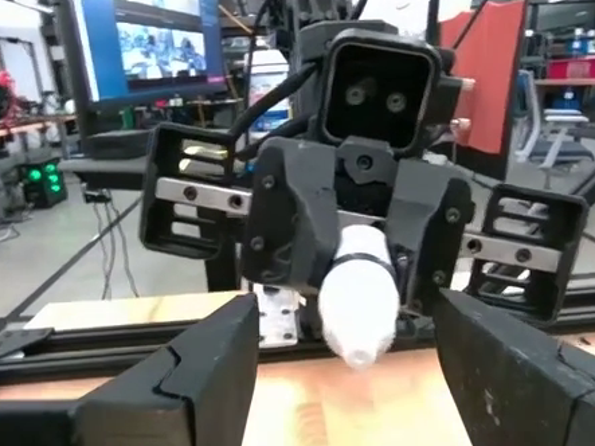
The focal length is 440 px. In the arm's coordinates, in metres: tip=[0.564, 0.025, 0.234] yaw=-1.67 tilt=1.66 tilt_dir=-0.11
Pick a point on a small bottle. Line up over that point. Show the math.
Small bottle: at (357, 297)
Going straight down, the gripper lands at: (343, 301)
Error right in the picture ≈ 0.002 m
Error up in the picture ≈ -0.016 m
Picture right, in the arm's axes = (cos(yaw), sin(yaw)) = (cos(-1.67), sin(-1.67)) = (-0.099, -0.995)
Picture up, in the arm's axes = (-sin(yaw), cos(yaw)) = (0.995, -0.099)
Move = error right · picture right + error up · picture up = 0.002 · (-0.099, -0.995) + (-0.016) · (0.995, -0.099) = (-0.016, 0.000) m
Target = tip + move = (0.564, 0.025) + (-0.016, 0.000) = (0.548, 0.025) m
Length of the move = √((-0.016)² + 0.000²) = 0.016 m
Lined up before the move (within 0.02 m)? 0.016 < 0.02, so yes
